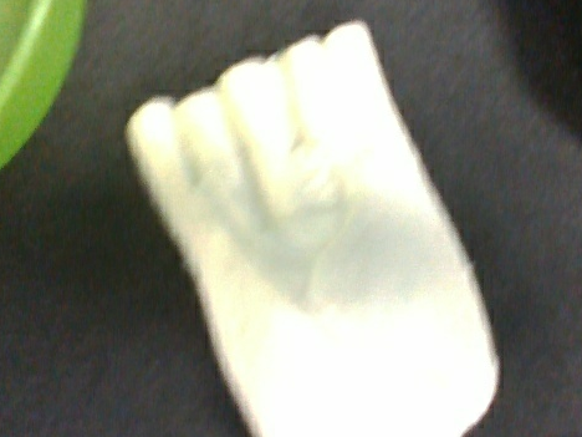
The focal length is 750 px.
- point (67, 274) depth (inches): 6.0
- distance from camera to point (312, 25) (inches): 6.0
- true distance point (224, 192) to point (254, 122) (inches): 0.6
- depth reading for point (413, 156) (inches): 5.8
